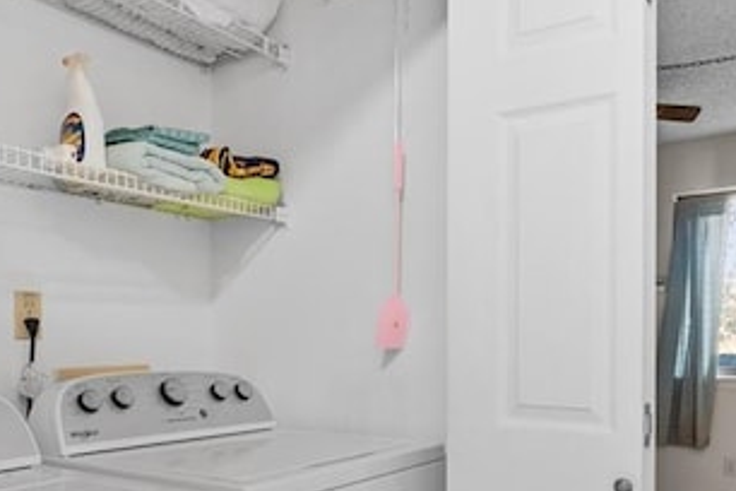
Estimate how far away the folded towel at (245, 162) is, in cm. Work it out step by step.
Opposite edges: (200, 155), (279, 175)
Real span ≈ 21.7 cm
Span in pixels = √((279 − 200)² + (175 − 155)²) = 81 px
Focal length ≈ 730 px
Distance from the camera = focal length × real span ÷ span in pixels = 730 × 21.7 ÷ 81 = 195.6 cm
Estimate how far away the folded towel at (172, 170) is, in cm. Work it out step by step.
Opposite edges: (105, 150), (224, 183)
Real span ≈ 28.3 cm
Span in pixels = √((224 − 105)² + (183 − 150)²) = 123 px
Distance from the camera = focal length × real span ÷ span in pixels = 730 × 28.3 ÷ 123 = 168.0 cm
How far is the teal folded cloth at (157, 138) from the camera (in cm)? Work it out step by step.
Opposite edges: (105, 133), (208, 143)
Real span ≈ 24.2 cm
Span in pixels = √((208 − 105)² + (143 − 133)²) = 103 px
Distance from the camera = focal length × real span ÷ span in pixels = 730 × 24.2 ÷ 103 = 171.5 cm
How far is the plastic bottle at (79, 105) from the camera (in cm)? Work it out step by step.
Opposite edges: (80, 54), (82, 166)
Real span ≈ 24.6 cm
Span in pixels = √((82 − 80)² + (166 − 54)²) = 112 px
Distance from the camera = focal length × real span ÷ span in pixels = 730 × 24.6 ÷ 112 = 160.3 cm
